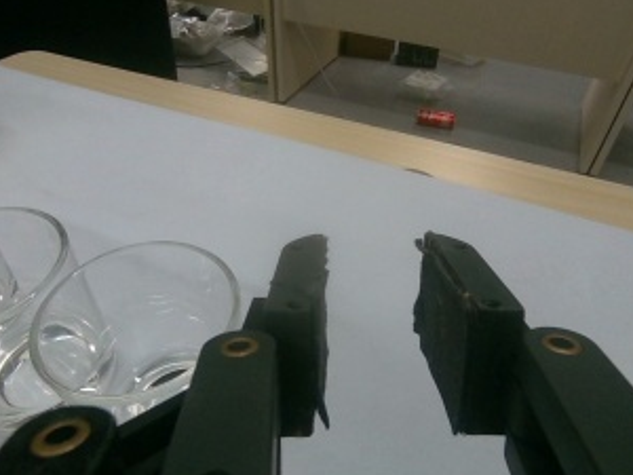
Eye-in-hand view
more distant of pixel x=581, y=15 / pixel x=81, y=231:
pixel x=581, y=15
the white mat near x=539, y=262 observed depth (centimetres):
30.4
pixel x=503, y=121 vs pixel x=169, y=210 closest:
pixel x=169, y=210
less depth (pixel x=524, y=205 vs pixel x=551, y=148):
pixel x=524, y=205
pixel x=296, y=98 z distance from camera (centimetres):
193.8
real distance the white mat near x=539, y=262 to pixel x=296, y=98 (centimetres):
175.7
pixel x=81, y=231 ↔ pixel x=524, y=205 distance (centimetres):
32.7
